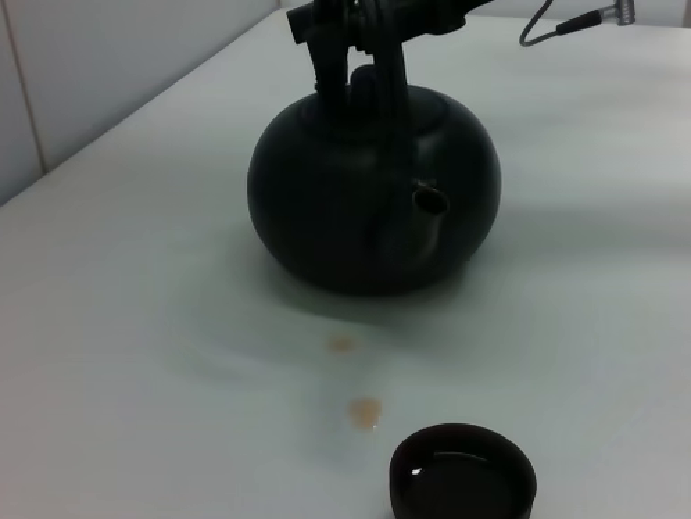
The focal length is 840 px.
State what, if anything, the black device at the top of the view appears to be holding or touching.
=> It appears to be at the top of the teapot, around its handle or lid, though the dark parts blend together and it's hard to tell whether it is gripping it.
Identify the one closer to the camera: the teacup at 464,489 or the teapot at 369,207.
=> The teacup
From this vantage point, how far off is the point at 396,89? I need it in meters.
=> 0.40 m
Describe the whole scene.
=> A round black teapot sits on a white surface, with a small dark cup in front of it. Two small brownish spots of liquid lie on the surface between them. A black device is at the top of the view, and a cable with a metal connector lies at the upper right.
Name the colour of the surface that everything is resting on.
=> The surface is white.
